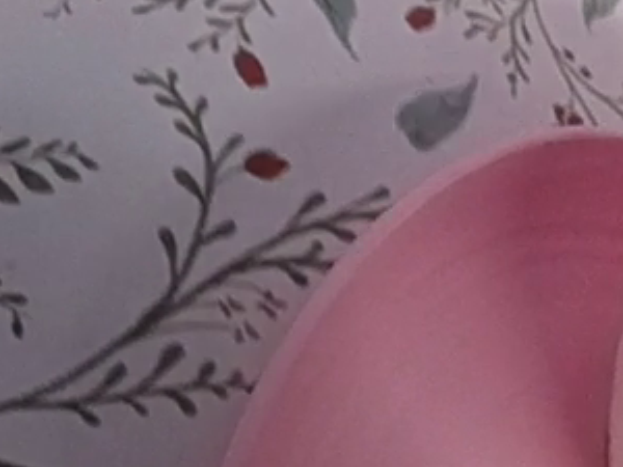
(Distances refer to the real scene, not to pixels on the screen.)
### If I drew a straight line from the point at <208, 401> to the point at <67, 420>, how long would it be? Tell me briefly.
2.5 cm

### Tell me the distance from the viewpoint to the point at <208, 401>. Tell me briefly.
Roughly 12.4 cm.

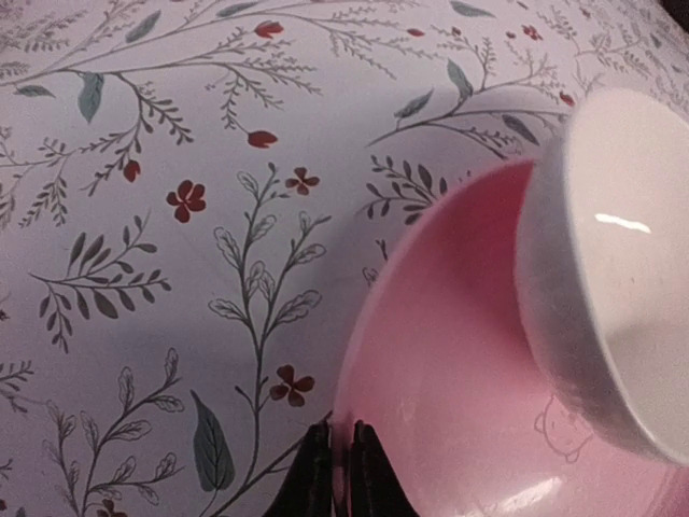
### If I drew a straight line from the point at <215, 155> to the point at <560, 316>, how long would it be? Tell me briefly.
13.2 cm

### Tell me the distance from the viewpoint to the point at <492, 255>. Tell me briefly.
Roughly 13.4 cm.

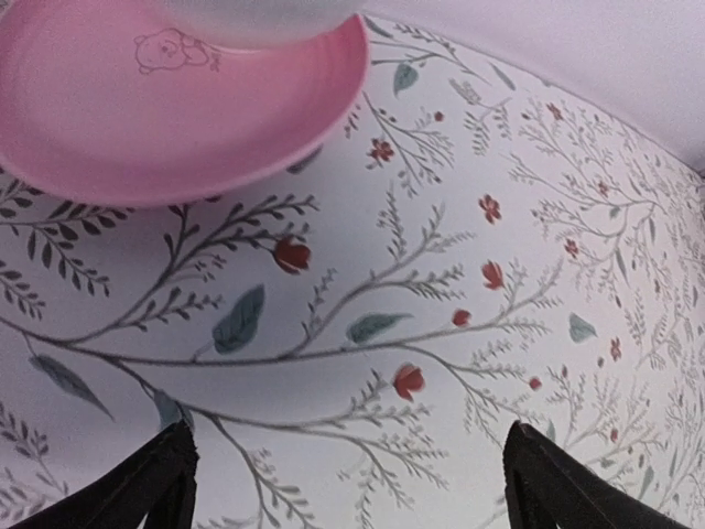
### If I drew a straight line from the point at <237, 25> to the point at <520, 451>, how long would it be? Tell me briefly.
17.5 cm

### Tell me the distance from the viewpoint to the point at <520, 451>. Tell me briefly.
Roughly 8.3 cm.

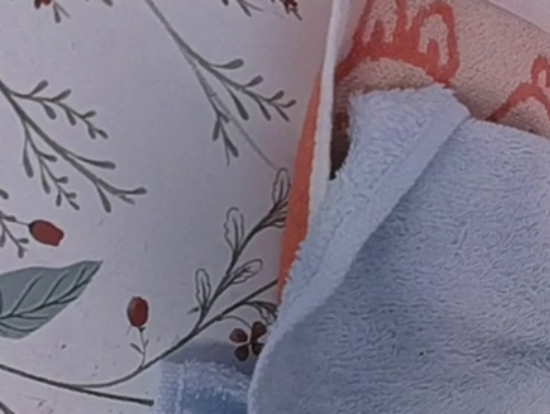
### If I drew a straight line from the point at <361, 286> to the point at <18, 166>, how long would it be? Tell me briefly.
8.7 cm

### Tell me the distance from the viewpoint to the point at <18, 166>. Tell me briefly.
Roughly 11.0 cm.

